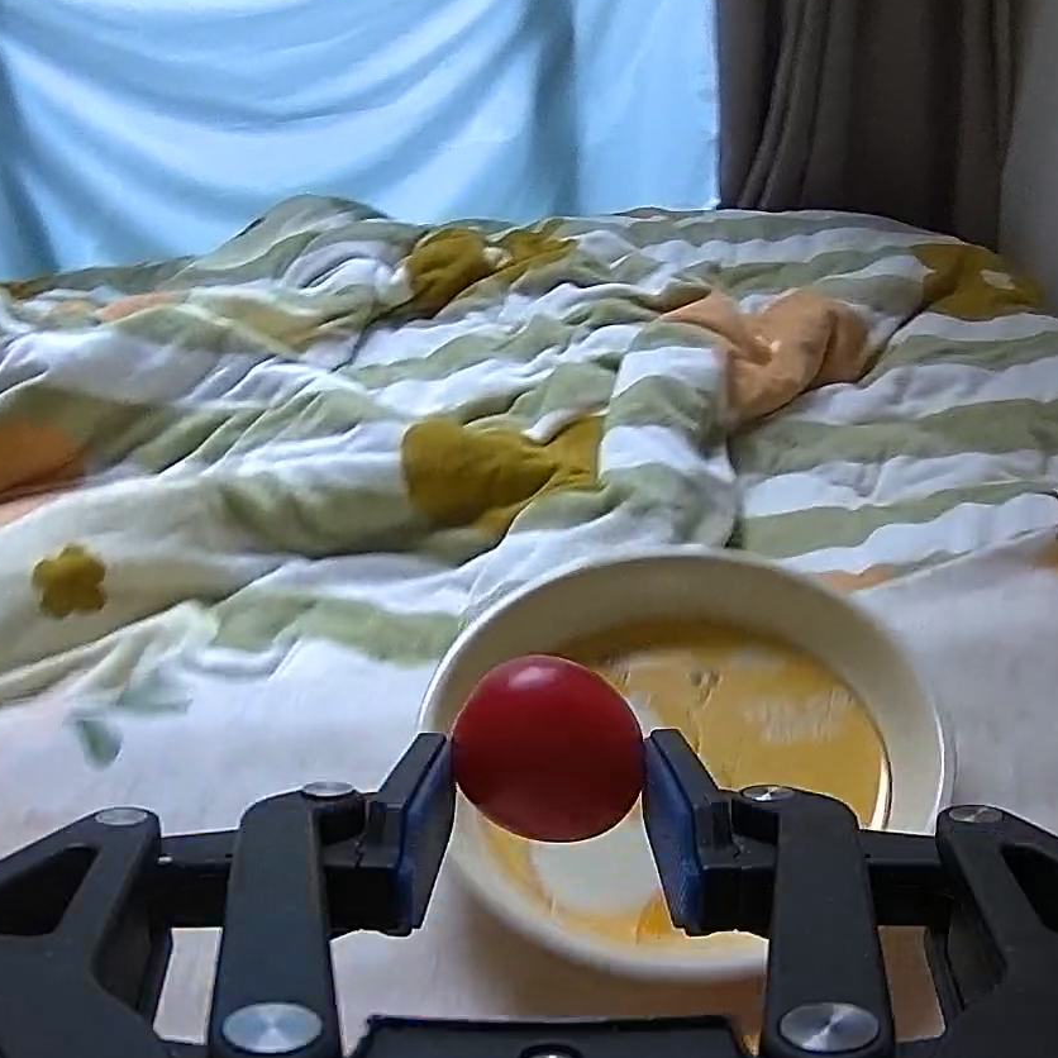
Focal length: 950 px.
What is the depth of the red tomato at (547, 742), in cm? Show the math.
Real size ≈ 3.0 cm
Opposite edges: (547, 656), (547, 842)
Size in pixels = 842 - 656 = 186 px
Distance from the camera = focal length × real size / size in pixels = 950 × 3.0 / 186 = 15.3 cm
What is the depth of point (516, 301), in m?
1.073
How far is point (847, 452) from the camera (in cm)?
84.6
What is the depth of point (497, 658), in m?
0.381
